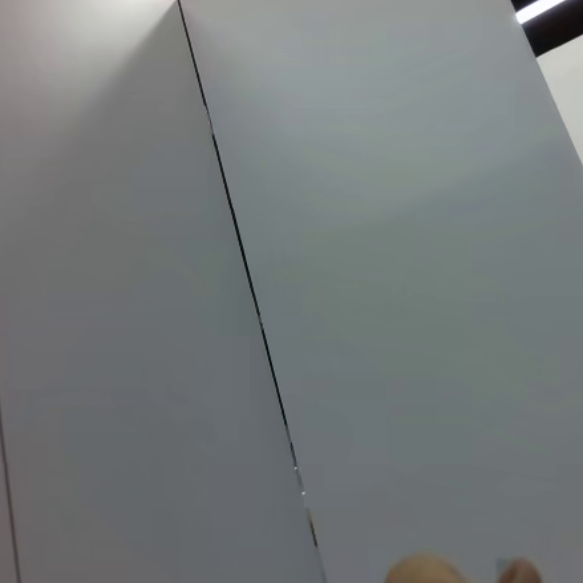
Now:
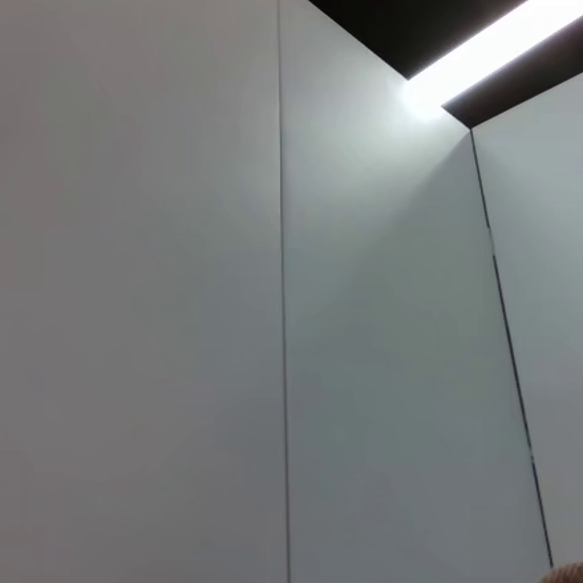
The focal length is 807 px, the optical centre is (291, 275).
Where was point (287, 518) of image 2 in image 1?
[1, 438]
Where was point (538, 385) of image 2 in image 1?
[264, 261]
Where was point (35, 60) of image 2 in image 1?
out of view
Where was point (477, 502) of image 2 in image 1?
[212, 383]
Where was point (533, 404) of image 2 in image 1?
[261, 280]
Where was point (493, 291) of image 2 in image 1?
[214, 171]
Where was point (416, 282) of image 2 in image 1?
[131, 166]
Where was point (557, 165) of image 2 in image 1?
[266, 35]
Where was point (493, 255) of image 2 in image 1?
[212, 134]
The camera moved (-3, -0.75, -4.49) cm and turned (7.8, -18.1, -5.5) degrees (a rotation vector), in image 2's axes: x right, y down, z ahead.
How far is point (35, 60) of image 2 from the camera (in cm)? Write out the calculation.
Same point in image 1: out of view, so can't triangulate
Depth by eye ≈ 63.5 cm
